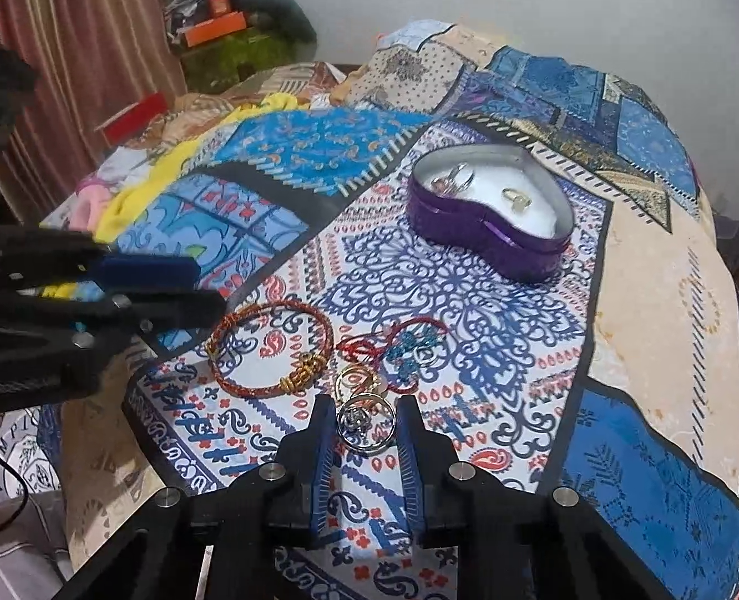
Operator: i need the depth for pixel (289, 400)
Use inches.
Robot: 5.3 inches
Operator: Depth check: which is nearer the camera, pixel (586, 291) or pixel (104, 169)?
Robot: pixel (586, 291)
Operator: what's the gap in depth from pixel (150, 422) to pixel (611, 132)
Use inches.
Robot: 14.9 inches
